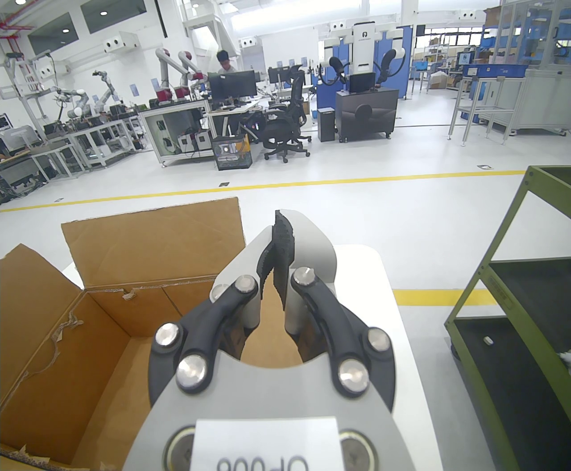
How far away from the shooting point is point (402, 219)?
159.0 centimetres

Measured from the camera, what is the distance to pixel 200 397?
0.176 feet

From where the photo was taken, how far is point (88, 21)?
14.932 ft

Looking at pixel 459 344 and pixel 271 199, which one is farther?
pixel 271 199

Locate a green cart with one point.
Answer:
(531, 291)

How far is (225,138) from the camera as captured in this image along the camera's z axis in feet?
9.322

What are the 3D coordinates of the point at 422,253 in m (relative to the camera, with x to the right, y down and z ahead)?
(0.920, 0.156, 1.300)

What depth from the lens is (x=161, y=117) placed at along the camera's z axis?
10.813 feet

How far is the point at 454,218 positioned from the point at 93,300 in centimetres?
202.5

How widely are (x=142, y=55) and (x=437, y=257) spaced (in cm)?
715.0

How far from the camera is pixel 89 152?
4203mm

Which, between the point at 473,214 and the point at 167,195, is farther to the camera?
the point at 167,195

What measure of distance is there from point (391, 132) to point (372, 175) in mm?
1415

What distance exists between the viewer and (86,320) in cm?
35.7

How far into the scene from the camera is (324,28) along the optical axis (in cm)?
477.3

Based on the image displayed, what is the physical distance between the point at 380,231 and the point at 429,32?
21.969ft

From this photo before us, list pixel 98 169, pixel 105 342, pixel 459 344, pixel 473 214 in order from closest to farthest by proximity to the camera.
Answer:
pixel 105 342
pixel 459 344
pixel 473 214
pixel 98 169

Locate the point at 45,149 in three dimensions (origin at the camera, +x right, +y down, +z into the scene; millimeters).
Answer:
(-4246, -1470, 3676)
